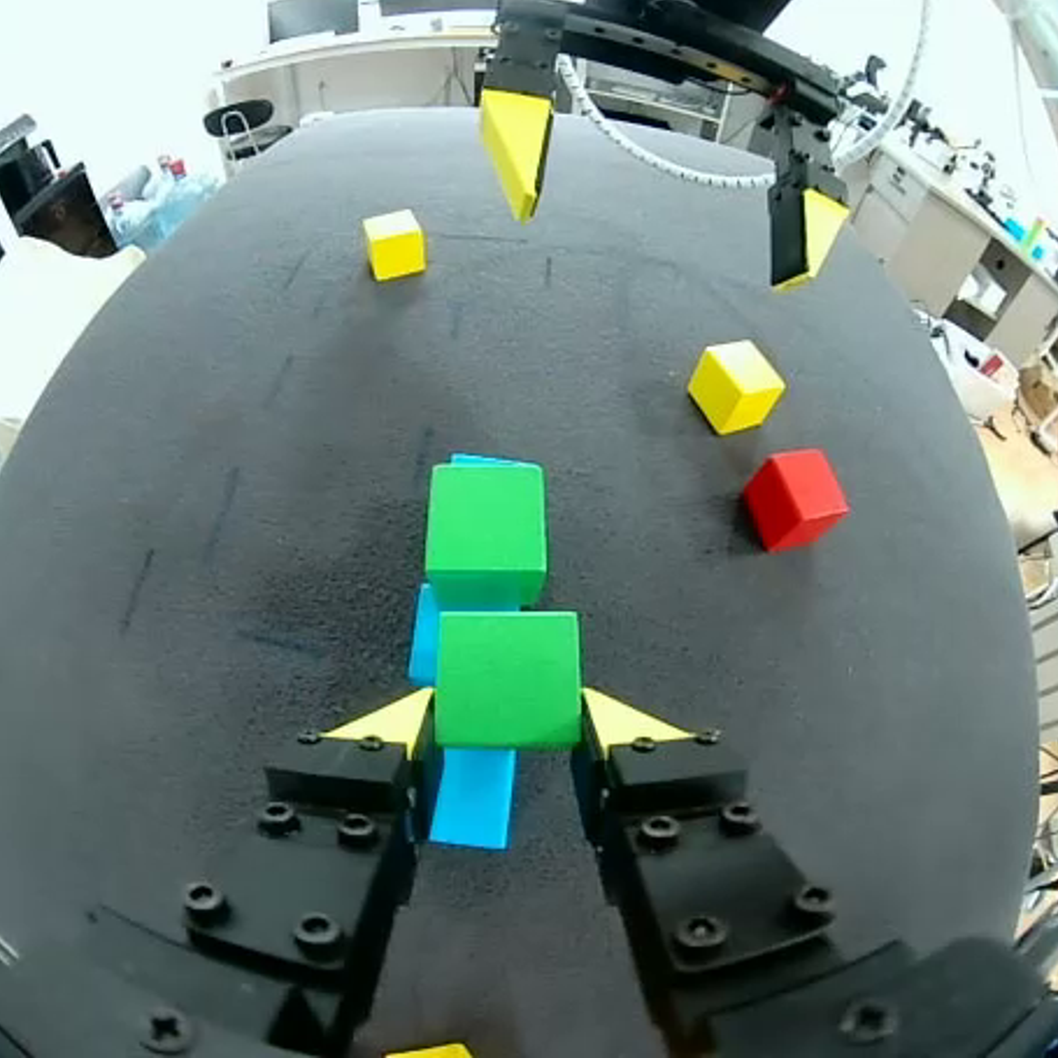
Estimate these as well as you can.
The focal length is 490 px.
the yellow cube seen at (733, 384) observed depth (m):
0.20
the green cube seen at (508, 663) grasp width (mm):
31
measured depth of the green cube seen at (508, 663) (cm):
10
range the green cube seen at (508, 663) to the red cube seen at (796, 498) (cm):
13
